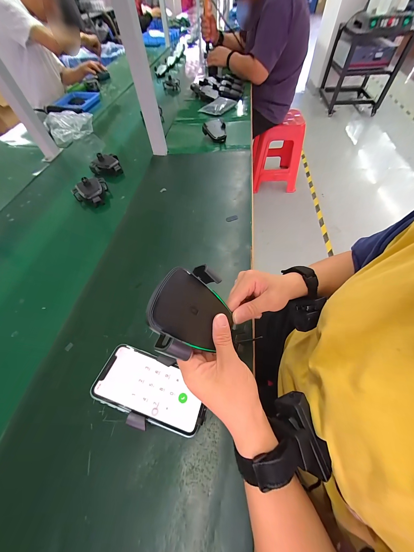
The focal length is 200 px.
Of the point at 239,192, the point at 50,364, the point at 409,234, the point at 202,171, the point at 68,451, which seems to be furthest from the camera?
the point at 202,171

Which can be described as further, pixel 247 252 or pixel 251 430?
pixel 247 252

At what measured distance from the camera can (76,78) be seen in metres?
1.147

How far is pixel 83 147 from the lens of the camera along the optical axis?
32.16 inches

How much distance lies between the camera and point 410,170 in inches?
64.26

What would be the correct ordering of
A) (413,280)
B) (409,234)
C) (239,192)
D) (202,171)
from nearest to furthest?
1. (413,280)
2. (409,234)
3. (239,192)
4. (202,171)

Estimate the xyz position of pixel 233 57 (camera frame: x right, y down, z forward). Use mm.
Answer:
(131, -1066, 974)

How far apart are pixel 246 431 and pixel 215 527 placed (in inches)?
5.92

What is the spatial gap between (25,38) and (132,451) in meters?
1.509

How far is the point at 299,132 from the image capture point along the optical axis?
132.8 cm

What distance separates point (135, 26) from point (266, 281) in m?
0.647

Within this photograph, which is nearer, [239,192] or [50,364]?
[50,364]

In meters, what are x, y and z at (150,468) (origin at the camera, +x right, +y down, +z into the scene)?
(-0.073, 0.249, 0.258)

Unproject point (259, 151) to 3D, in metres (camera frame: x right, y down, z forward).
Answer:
(0.372, -0.882, 1.407)

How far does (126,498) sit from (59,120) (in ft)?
3.681

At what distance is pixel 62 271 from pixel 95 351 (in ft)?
0.806

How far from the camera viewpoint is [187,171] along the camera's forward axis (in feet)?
2.103

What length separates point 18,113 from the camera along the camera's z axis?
619mm

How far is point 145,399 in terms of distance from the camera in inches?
10.52

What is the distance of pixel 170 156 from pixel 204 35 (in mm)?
915

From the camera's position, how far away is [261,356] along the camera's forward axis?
523 millimetres

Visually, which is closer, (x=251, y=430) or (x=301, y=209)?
(x=251, y=430)

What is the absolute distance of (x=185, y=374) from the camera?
0.654 ft
